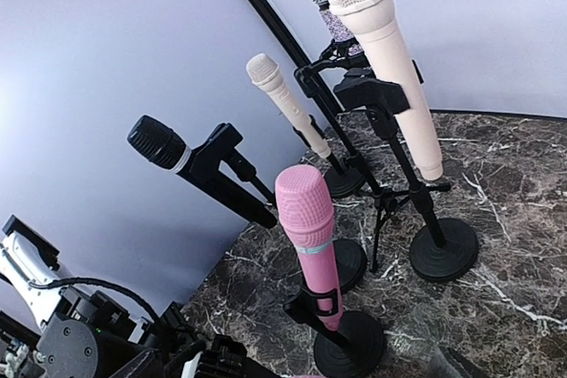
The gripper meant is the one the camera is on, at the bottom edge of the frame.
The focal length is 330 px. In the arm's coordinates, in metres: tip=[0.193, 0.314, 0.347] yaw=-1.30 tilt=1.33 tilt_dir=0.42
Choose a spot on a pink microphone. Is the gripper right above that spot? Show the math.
Pink microphone: pixel (302, 191)
Where the gripper would land: below the picture
Offset right in the picture ≈ -0.023 m
Offset up in the picture ≈ 0.148 m
Picture right, in the arm's axes = (cos(yaw), sin(yaw)) = (cos(-1.30), sin(-1.30)) = (0.267, -0.964)
Picture up, in the arm's axes = (-sin(yaw), cos(yaw)) = (0.964, 0.267)
Move = offset right * picture right + offset up * picture up = -0.023 * (0.267, -0.964) + 0.148 * (0.964, 0.267) = (0.137, 0.062) m
New position = tip + move = (0.193, 0.314) + (0.137, 0.062) = (0.330, 0.376) m
Distance to move = sqrt(0.137^2 + 0.062^2) = 0.150 m
Lined up (within 0.02 m)? 0.150 >= 0.02, so no
